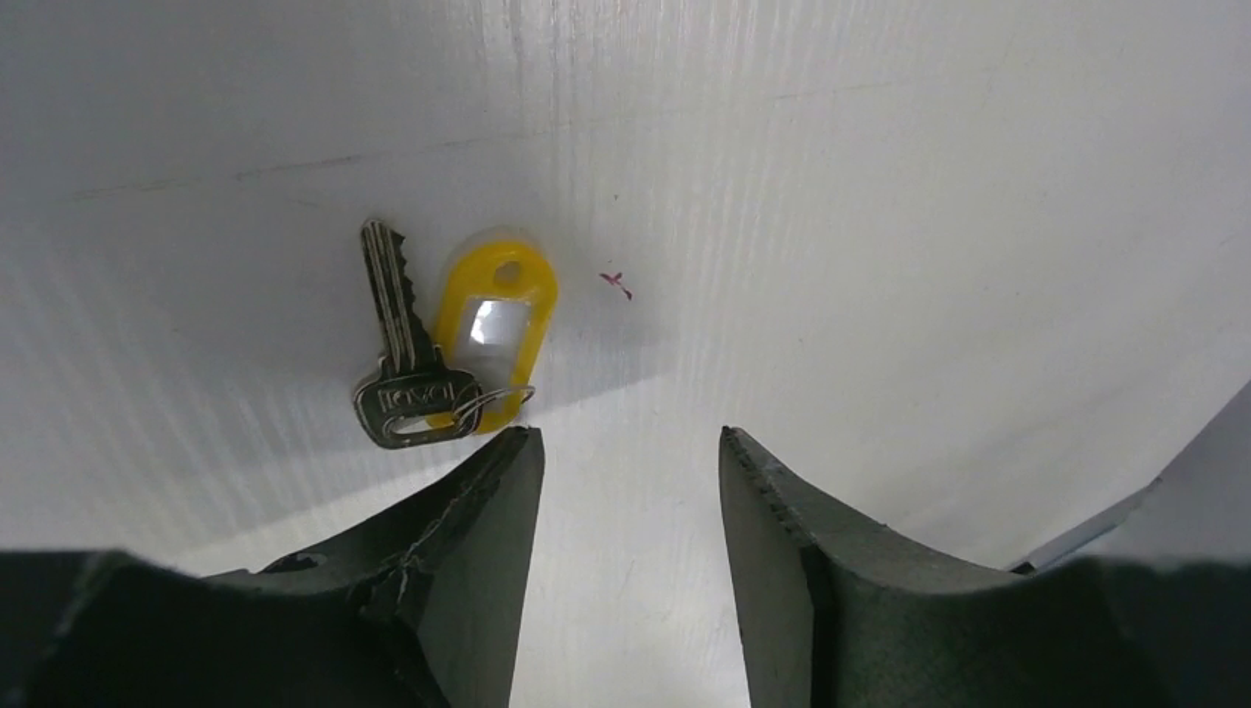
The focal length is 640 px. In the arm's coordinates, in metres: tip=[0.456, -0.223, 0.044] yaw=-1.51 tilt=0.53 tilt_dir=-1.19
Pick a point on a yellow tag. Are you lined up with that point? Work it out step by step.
Yellow tag: pixel (493, 316)
Going straight down, the gripper lands at: (590, 386)
Error right in the image ~ -0.021 m
Error up in the image ~ 0.030 m
Image right, in the arm's axes = (cos(yaw), sin(yaw)) = (cos(-1.51), sin(-1.51)) = (0.061, -0.998)
Image up, in the arm's axes = (-sin(yaw), cos(yaw)) = (0.998, 0.061)
Move = error right * image right + error up * image up = -0.021 * (0.061, -0.998) + 0.030 * (0.998, 0.061) = (0.029, 0.023) m
Goal = tip + move = (0.456, -0.223) + (0.029, 0.023) = (0.485, -0.200) m
Distance to move = sqrt(0.029**2 + 0.023**2) = 0.037 m
Lined up (within 0.02 m)? 0.037 >= 0.02, so no
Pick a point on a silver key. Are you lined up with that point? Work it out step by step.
Silver key: pixel (397, 356)
Going straight down, the gripper lands at: (590, 386)
Error right in the image ~ -0.042 m
Error up in the image ~ 0.028 m
Image right, in the arm's axes = (cos(yaw), sin(yaw)) = (cos(-1.51), sin(-1.51)) = (0.061, -0.998)
Image up, in the arm's axes = (-sin(yaw), cos(yaw)) = (0.998, 0.061)
Move = error right * image right + error up * image up = -0.042 * (0.061, -0.998) + 0.028 * (0.998, 0.061) = (0.025, 0.044) m
Goal = tip + move = (0.456, -0.223) + (0.025, 0.044) = (0.481, -0.179) m
Distance to move = sqrt(0.025**2 + 0.044**2) = 0.051 m
Lined up (within 0.02 m)? 0.051 >= 0.02, so no
